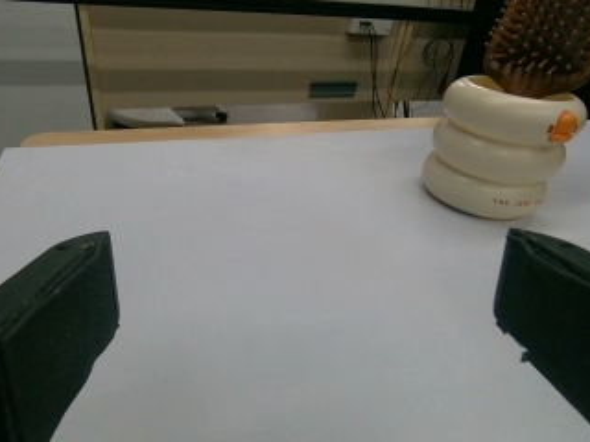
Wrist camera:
Find the cup and give the pixel. Format: JSON -> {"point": [502, 146]}
